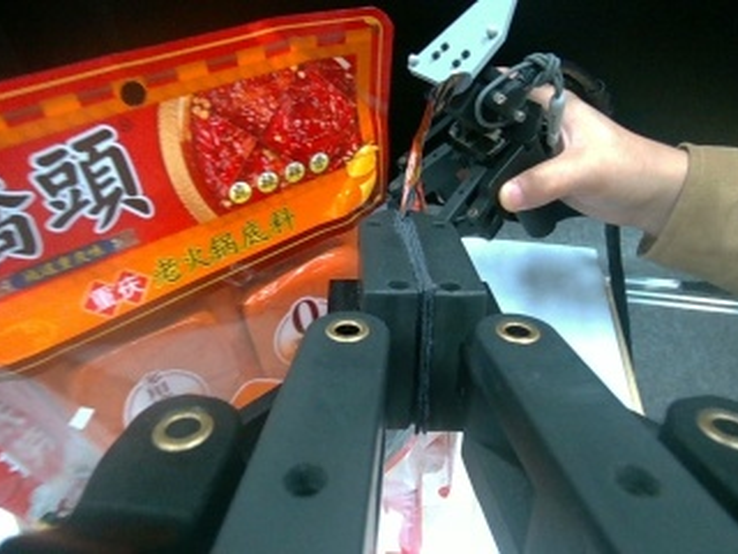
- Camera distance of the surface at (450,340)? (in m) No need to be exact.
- 0.09 metres
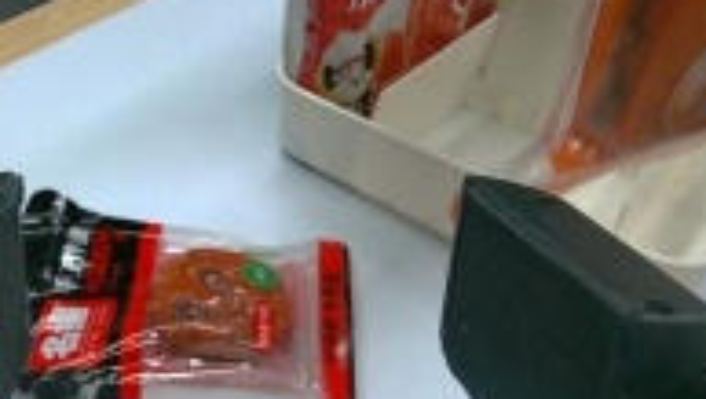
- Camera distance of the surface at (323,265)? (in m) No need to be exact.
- 0.37 metres
